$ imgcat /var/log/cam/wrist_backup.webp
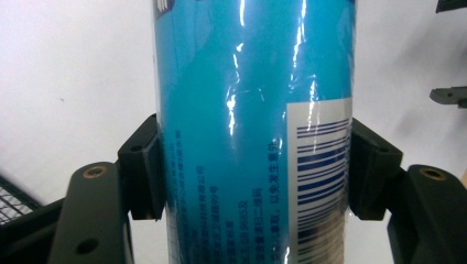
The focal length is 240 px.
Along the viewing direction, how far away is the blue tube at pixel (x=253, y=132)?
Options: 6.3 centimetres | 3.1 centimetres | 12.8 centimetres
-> 6.3 centimetres
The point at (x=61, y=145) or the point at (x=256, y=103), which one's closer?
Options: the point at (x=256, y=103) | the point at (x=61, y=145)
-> the point at (x=256, y=103)
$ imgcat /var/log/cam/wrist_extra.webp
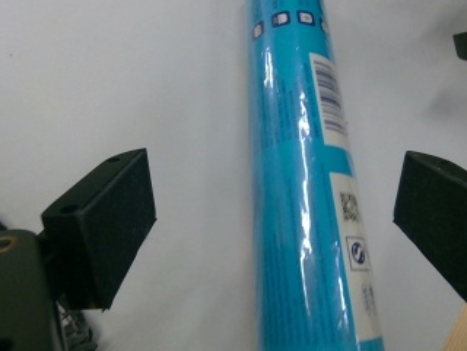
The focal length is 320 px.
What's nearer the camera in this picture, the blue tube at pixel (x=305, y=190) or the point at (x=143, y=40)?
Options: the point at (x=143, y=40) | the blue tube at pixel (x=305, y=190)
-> the blue tube at pixel (x=305, y=190)
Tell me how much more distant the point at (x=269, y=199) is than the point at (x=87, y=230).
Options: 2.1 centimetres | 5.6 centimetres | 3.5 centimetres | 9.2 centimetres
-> 9.2 centimetres
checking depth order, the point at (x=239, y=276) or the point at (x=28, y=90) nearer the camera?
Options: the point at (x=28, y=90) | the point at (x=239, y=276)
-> the point at (x=239, y=276)
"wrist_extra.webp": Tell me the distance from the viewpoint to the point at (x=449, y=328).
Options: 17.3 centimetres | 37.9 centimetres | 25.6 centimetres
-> 17.3 centimetres
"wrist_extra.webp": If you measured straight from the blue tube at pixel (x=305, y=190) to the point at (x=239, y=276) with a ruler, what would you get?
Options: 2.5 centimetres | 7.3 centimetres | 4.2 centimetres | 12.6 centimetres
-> 7.3 centimetres
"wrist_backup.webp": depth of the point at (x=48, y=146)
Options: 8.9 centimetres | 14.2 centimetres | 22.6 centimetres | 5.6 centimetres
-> 22.6 centimetres
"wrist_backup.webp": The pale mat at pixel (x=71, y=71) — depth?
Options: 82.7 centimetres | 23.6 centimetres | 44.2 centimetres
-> 23.6 centimetres
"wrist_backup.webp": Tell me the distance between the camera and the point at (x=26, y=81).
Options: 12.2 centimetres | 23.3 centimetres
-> 23.3 centimetres
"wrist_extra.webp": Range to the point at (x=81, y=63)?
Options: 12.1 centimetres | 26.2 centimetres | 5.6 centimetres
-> 26.2 centimetres
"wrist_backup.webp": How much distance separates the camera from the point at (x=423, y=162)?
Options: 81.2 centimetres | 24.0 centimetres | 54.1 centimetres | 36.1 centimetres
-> 24.0 centimetres
